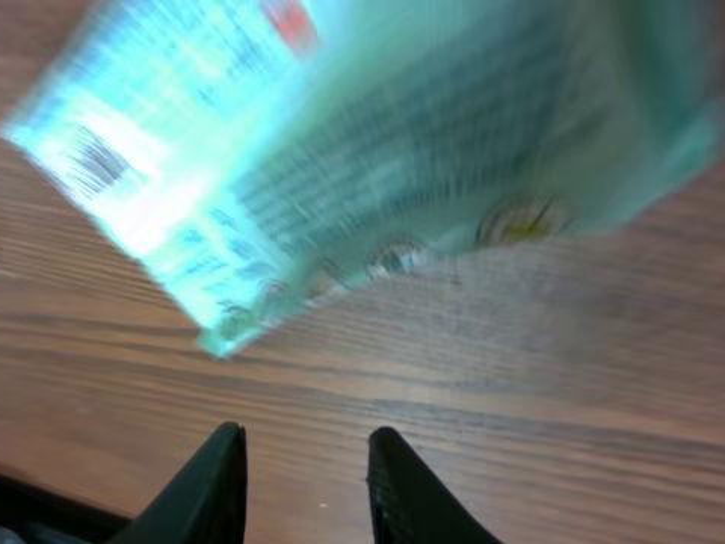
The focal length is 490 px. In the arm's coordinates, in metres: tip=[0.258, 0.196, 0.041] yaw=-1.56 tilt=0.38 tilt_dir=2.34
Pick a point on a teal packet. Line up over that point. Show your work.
Teal packet: at (523, 151)
Spot straight below the gripper: (363, 295)
Error right in the picture ~ 0.027 m
Error up in the picture ~ 0.046 m
Picture right, in the arm's axes = (cos(yaw), sin(yaw)) = (cos(-1.56), sin(-1.56)) = (0.011, -1.000)
Picture up, in the arm's axes = (-sin(yaw), cos(yaw)) = (1.000, 0.011)
Move = error right * picture right + error up * picture up = 0.027 * (0.011, -1.000) + 0.046 * (1.000, 0.011) = (0.046, -0.026) m
New position = tip + move = (0.258, 0.196) + (0.046, -0.026) = (0.304, 0.170) m
Distance to move = sqrt(0.046**2 + (-0.026)**2) = 0.053 m
Already lined up (within 0.02 m)? 0.053 >= 0.02, so no
